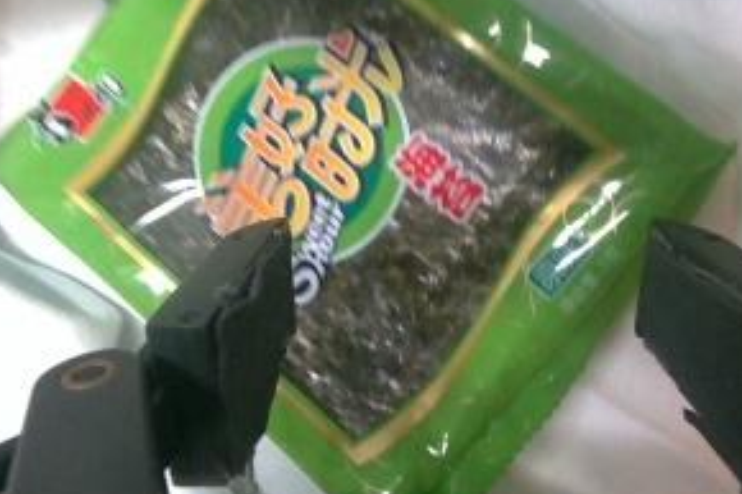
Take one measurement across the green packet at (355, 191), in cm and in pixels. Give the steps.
Physical size ≈ 13.3 cm
Edge pixels: (110, 5), (581, 362)
Size in the image = sqrt((581 - 110)^2 + (362 - 5)^2) = 591 px
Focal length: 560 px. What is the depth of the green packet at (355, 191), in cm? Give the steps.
Depth = focal length * physical size / size in the image = 560 * 13.3 / 591 = 12.6 cm
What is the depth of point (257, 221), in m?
0.125
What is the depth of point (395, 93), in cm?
12.0
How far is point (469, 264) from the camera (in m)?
0.116
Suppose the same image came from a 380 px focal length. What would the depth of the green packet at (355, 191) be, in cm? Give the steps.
Depth = focal length * physical size / size in the image = 380 * 13.3 / 591 = 8.6 cm
